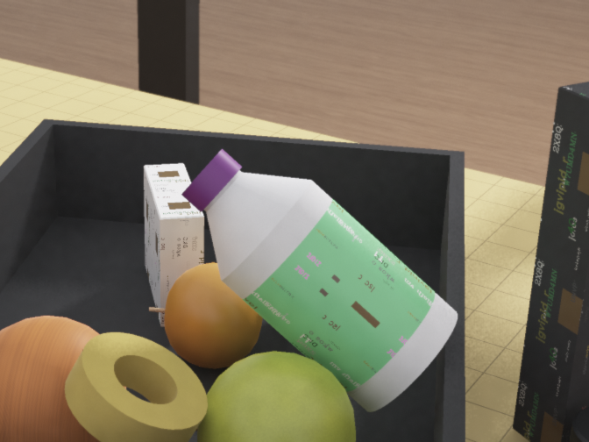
camera depth of the box @ (169, 230): 71.5 cm
larger camera distance point (206, 324) or the bottle @ (322, 280): point (206, 324)
point (14, 296) depth: 77.0 cm
point (194, 23) distance from lens: 280.4 cm
more distant of point (278, 345) / point (330, 360): point (278, 345)
point (225, 281)–point (194, 23) distance: 228.8 cm
point (225, 281) observed depth: 57.8 cm
depth reading for point (131, 191): 86.9 cm
